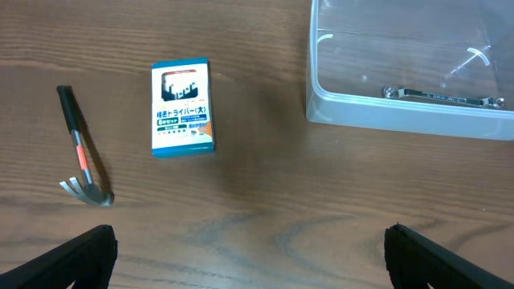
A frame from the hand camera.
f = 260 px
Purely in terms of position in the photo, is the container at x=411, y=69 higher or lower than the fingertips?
higher

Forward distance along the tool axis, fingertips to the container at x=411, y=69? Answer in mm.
333 millimetres

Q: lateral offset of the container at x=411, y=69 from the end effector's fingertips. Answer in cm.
23.2 centimetres right

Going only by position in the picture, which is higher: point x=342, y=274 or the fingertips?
the fingertips

